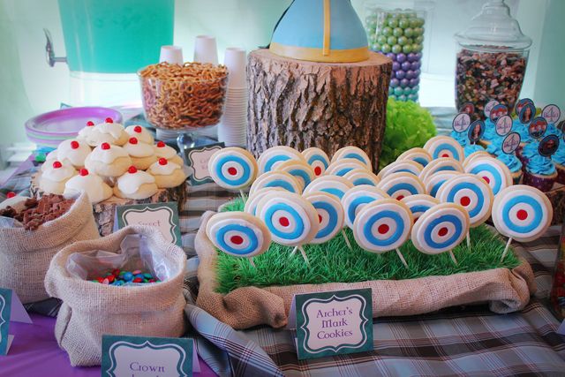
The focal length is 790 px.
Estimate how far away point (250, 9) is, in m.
1.72
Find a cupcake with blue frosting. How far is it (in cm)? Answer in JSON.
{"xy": [540, 173], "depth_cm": 113.6}
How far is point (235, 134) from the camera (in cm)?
138.3
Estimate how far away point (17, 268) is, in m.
0.85
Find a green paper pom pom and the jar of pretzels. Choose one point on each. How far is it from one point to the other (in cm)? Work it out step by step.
Green paper pom pom: at (404, 129), depth ≈ 129.3 cm
Jar of pretzels: at (183, 94), depth ≈ 119.2 cm
Offset across the image ≈ 35.2 cm
Depth offset = 129.3 - 119.2 = 10.1 cm
Distance = √(offset across the image² + depth offset²) = √(35.2² + 10.1²) = 36.6 cm
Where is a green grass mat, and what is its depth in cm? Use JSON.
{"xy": [357, 263], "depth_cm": 93.3}
